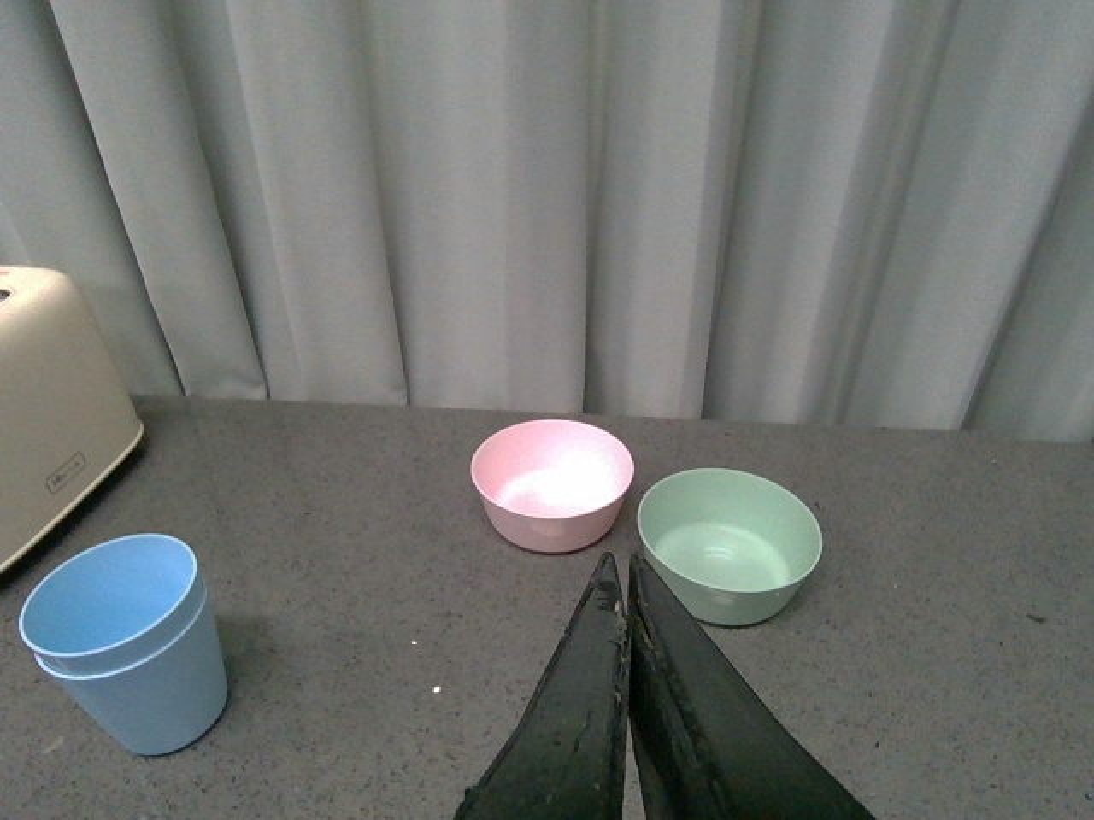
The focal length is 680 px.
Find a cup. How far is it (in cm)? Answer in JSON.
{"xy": [96, 605], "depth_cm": 35.6}
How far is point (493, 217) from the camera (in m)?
0.552
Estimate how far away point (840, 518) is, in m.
0.526
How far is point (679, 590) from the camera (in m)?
0.422
